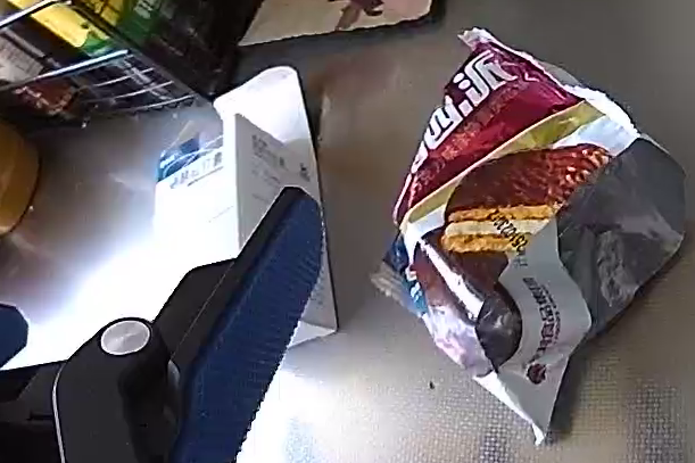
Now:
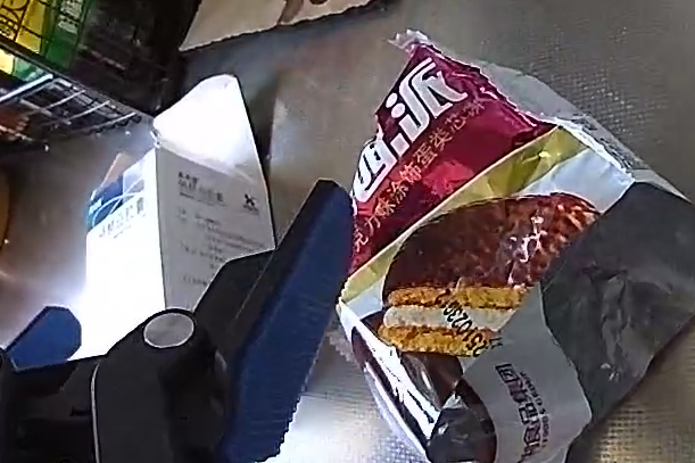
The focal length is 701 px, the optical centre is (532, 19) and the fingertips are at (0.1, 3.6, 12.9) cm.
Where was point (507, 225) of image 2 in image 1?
[543, 166]
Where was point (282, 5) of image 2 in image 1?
[339, 14]
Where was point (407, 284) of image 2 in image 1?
[464, 207]
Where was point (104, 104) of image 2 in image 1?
[162, 84]
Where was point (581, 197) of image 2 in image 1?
[599, 145]
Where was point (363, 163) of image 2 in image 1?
[434, 121]
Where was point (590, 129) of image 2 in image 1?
[608, 102]
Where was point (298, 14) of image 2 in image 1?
[355, 22]
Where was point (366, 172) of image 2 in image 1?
[437, 127]
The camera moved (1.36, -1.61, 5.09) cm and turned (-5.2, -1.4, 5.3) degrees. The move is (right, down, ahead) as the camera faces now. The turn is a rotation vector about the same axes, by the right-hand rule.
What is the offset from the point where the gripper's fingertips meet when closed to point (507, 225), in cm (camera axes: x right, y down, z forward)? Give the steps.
Match in image 1: (543, 166)
Lens distortion: small
Without the rotation = (543, 166) rotated by (5.2, 1.4, -5.3) degrees = (570, 98)
Parallax in y = 98 - 225 = -127 px
Pixels from centre = 98 - 19 = 79 px
Depth = (focal length * move down - pixels from centre * move ahead) / parallax = (701 * (-1.61) - 79 * 5.09) / (-127) = (-1128.61 - 402.11) / (-127) = -1530.72 / (-127) = 12.1 cm
Right of the camera ~ -0.4 cm
Down from the camera ~ 3.7 cm
Offset = (right, down, depth) - fingertips = (-0.4, 3.7, 12.1) - (0.1, 3.6, 12.9) = (-0.5, 0.1, -0.8) cm
Would closing now pinch that exact spot? yes
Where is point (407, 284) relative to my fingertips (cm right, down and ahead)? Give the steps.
Match in image 1: (464, 207)
Lens distortion: too large to triangulate
Depth by eye ~ 11.9 cm
Right of the camera ~ -2.3 cm
Down from the camera ~ 4.8 cm
Offset = (right, down, depth) - fingertips = (-2.3, 4.8, 11.9) - (0.1, 3.6, 12.9) = (-2.4, 1.2, -1.0) cm
Would closing now pinch that exact spot? maybe
